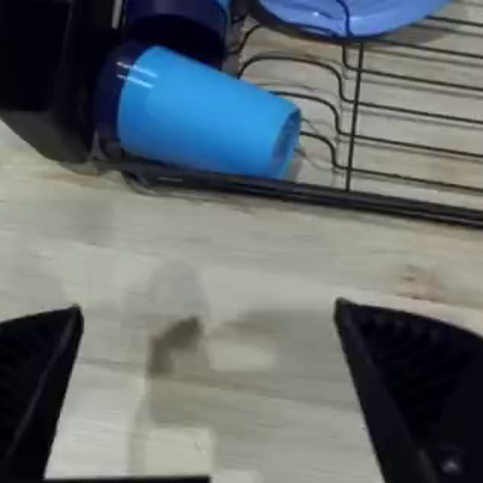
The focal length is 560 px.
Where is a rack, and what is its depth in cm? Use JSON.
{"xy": [479, 129], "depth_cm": 44.9}
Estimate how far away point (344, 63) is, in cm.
45.7
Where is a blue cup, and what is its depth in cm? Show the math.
Position in the image: (189, 117)
Edge pixels: (100, 81), (290, 160)
Size in the image = sqrt((290 - 100)**2 + (160 - 81)**2) = 206 px
Real size ~ 13.1 cm
Depth = focal length * real size / size in the image = 560 * 13.1 / 206 = 35.6 cm
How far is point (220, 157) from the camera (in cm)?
35.0
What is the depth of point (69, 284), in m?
0.43
